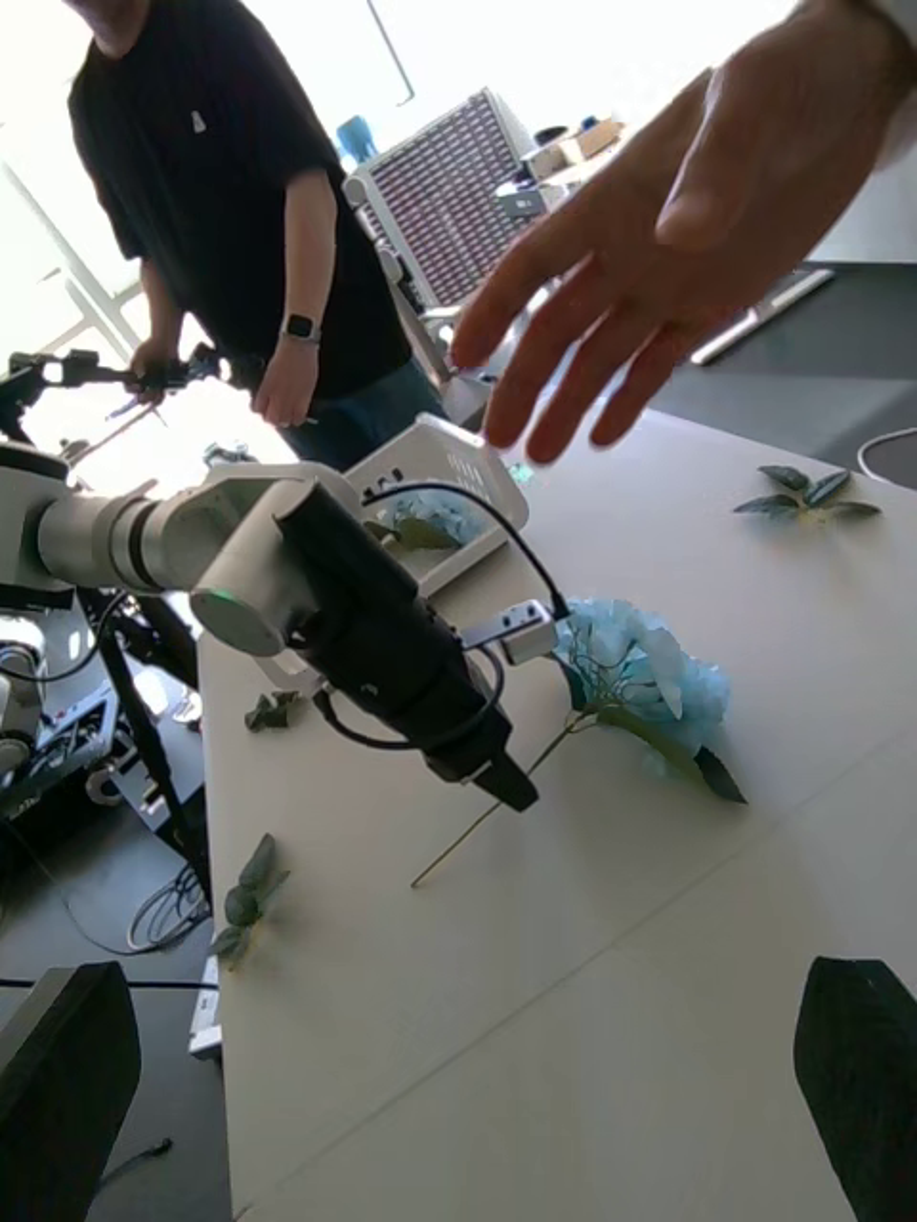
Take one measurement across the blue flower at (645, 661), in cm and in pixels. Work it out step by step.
True size: about 7.0 cm
Edge pixels: (628, 708), (661, 621)
Size in pixels = sqrt((661 - 628)^2 + (708 - 621)^2) = 93 px
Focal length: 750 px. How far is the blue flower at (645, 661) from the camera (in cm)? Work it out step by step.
Depth = focal length * true size / size in pixels = 750 * 7.0 / 93 = 56.5 cm
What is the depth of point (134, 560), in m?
0.520
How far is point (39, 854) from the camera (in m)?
2.570
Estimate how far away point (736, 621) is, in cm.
63.6
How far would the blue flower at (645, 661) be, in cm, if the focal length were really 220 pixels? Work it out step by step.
Depth = focal length * true size / size in pixels = 220 * 7.0 / 93 = 16.6 cm
